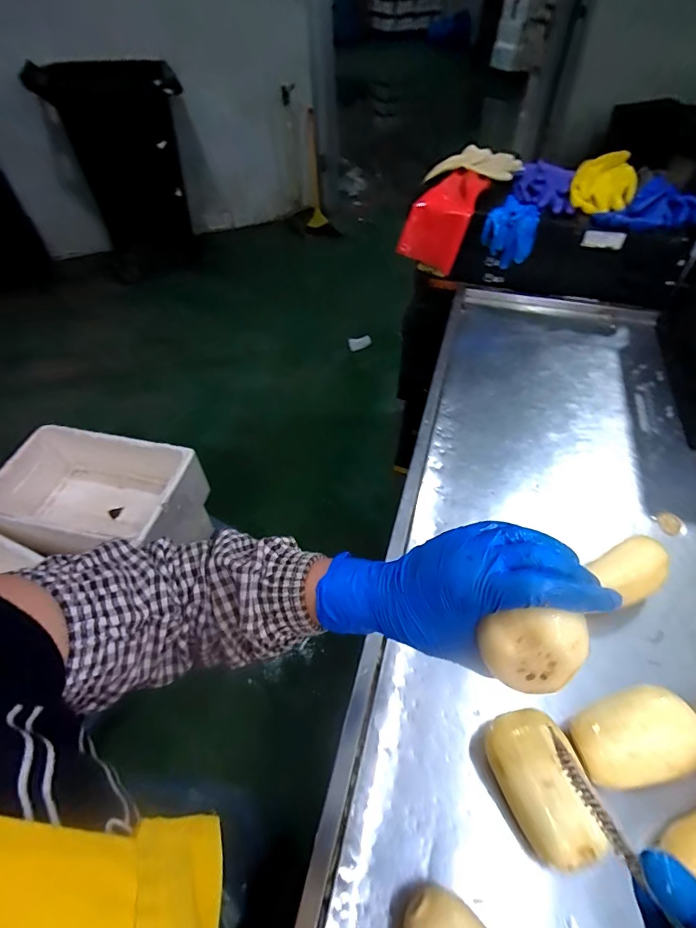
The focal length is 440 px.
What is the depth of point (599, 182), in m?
0.956
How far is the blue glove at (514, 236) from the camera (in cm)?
102.5
